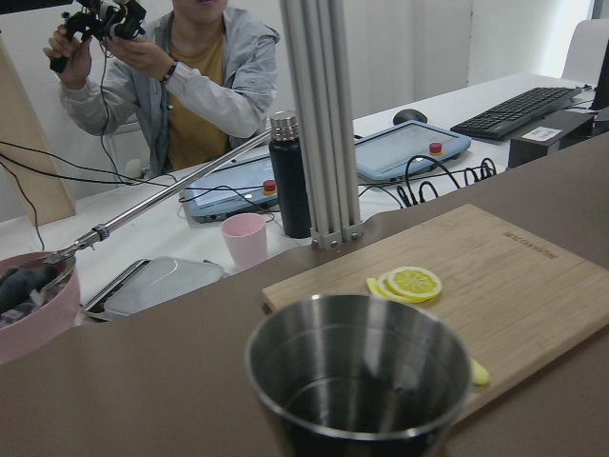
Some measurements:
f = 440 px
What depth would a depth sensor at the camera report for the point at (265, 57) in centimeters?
118.3
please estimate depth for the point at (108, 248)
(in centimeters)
88.4
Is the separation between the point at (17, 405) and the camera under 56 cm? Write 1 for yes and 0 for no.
1
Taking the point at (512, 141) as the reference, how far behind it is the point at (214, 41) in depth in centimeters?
24.1
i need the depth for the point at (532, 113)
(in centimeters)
115.5
